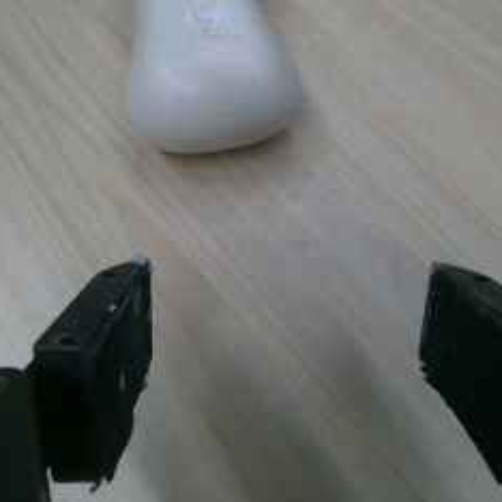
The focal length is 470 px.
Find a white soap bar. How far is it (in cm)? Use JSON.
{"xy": [213, 89], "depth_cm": 12.7}
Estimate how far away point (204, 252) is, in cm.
14.1
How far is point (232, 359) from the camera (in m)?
0.131
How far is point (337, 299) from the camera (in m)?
0.136
